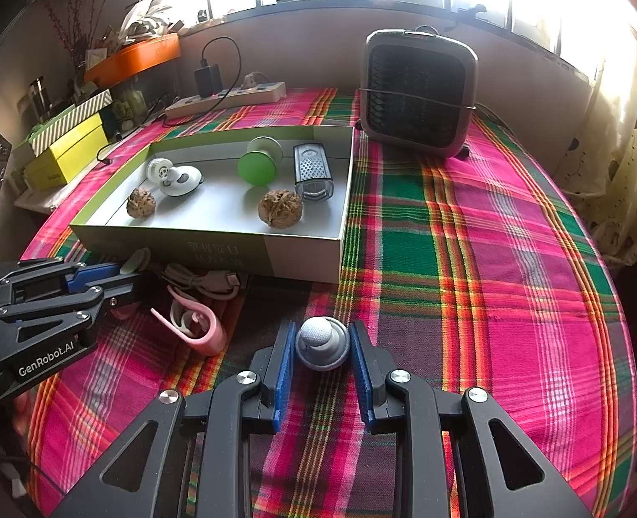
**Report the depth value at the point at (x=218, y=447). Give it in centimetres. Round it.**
Roughly 5 cm from the viewpoint.

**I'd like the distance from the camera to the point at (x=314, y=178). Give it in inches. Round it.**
Around 7 in.

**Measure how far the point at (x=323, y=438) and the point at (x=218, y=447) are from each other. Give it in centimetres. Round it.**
Straight line: 6 cm.

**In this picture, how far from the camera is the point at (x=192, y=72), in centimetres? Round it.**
Somewhere near 48 cm.

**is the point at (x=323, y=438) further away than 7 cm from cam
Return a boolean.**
True

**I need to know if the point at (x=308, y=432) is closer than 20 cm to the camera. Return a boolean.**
True

